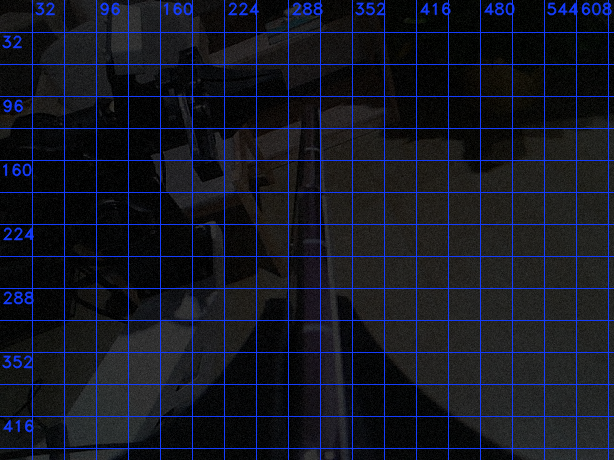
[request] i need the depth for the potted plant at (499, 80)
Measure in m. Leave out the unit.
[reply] 1.59
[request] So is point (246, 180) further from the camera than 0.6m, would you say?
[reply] Yes
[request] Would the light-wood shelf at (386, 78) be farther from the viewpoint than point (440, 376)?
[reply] Yes
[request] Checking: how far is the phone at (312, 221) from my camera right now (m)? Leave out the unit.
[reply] 0.12
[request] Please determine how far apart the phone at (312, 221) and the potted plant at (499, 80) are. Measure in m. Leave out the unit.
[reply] 1.65
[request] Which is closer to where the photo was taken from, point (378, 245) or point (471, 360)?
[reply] point (471, 360)
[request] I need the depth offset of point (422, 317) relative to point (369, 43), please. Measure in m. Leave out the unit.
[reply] -0.62
